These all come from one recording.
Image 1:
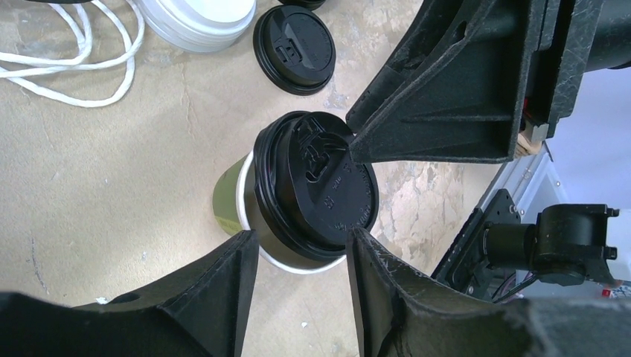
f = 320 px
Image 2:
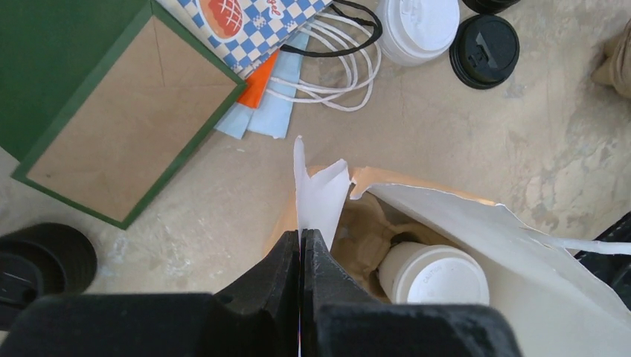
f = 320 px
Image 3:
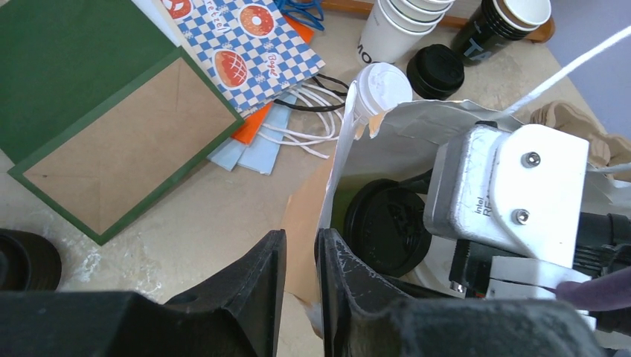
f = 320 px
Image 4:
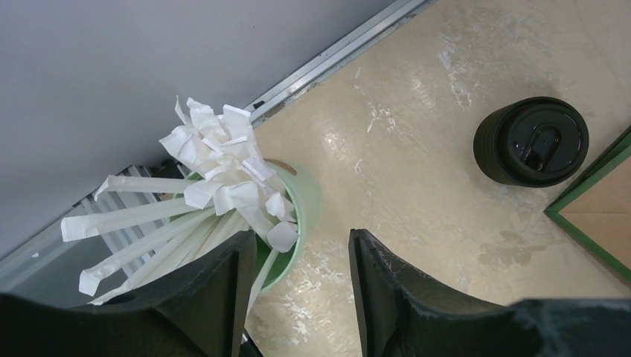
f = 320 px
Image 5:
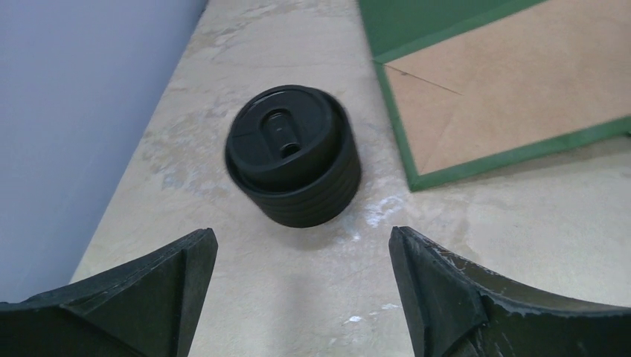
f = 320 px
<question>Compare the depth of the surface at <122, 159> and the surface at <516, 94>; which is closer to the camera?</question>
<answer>Going with the surface at <516, 94>.</answer>
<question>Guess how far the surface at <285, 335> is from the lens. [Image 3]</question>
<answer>37 centimeters, roughly.</answer>
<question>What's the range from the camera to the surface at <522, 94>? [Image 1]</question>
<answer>About 13 centimeters from the camera.</answer>
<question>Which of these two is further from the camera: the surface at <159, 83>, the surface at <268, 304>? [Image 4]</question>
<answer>The surface at <268, 304>, by depth.</answer>
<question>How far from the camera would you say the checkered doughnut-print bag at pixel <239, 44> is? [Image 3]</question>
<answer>41 centimeters, roughly.</answer>
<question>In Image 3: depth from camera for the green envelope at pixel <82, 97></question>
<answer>The green envelope at pixel <82, 97> sits about 35 centimeters away.</answer>
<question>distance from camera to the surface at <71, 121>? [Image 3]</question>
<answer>Estimated at 34 centimeters.</answer>
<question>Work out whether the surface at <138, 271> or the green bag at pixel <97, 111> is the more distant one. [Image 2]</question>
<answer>The surface at <138, 271>, it's more distant.</answer>
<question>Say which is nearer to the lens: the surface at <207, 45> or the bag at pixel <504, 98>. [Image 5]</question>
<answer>The bag at pixel <504, 98>, it seems.</answer>
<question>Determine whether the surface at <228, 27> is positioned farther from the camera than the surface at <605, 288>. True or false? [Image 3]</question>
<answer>true</answer>
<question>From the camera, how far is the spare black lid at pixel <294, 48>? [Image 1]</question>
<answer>Approximately 31 centimeters.</answer>
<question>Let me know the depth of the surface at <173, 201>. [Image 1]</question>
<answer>I'd estimate 25 centimeters.</answer>
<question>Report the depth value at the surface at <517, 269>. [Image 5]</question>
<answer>19 centimeters from the camera.</answer>
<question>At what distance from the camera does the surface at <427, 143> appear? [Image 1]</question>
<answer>Looks like 17 centimeters.</answer>
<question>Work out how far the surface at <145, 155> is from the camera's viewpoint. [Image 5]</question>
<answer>About 32 centimeters from the camera.</answer>
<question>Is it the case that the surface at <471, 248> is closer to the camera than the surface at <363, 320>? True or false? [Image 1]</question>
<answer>false</answer>
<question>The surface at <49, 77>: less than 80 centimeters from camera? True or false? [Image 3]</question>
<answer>true</answer>
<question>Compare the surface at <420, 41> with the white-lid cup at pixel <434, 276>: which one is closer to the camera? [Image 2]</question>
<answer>The white-lid cup at pixel <434, 276>, by the look of it.</answer>
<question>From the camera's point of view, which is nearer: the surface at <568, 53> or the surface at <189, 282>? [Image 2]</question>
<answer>The surface at <189, 282> is nearer the lens.</answer>
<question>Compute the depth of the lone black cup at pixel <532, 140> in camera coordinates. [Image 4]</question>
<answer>Depth: 30 centimeters.</answer>
